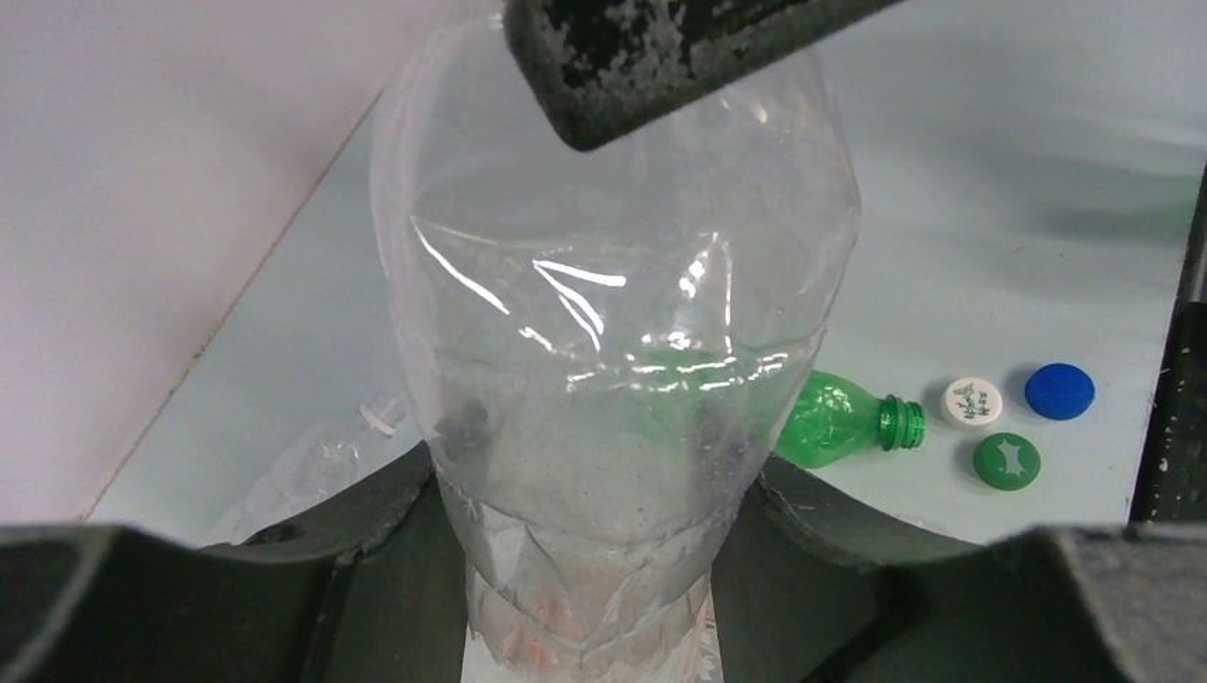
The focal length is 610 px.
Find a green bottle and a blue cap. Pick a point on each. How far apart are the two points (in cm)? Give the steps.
Green bottle: at (844, 420), depth ~ 33.9 cm
Blue cap: at (1058, 390), depth ~ 33.2 cm
Difference across the image ~ 11.7 cm
Depth difference = 33.9 - 33.2 = 0.7 cm
Straight-line distance = sqrt(difference across the image**2 + depth difference**2) = sqrt(11.7**2 + 0.7**2) = 11.7 cm
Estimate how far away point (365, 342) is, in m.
0.524
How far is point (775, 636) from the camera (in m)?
0.075
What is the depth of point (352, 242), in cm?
58.6
